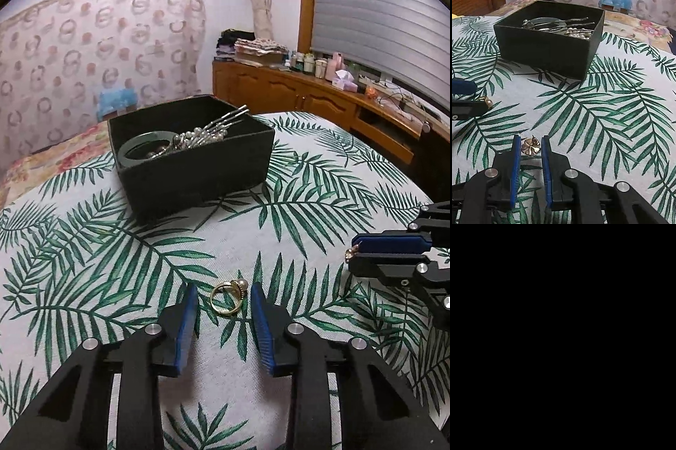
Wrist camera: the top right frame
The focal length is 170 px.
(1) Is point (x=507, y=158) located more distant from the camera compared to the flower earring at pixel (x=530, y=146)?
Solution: nope
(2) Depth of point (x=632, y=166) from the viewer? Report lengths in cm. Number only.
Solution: 14.2
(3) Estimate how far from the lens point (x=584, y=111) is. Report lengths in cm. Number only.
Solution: 17.8
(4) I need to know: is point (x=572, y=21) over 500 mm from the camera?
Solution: nope
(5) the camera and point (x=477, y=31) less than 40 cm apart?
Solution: yep
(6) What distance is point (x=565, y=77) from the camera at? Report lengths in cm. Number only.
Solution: 20.9
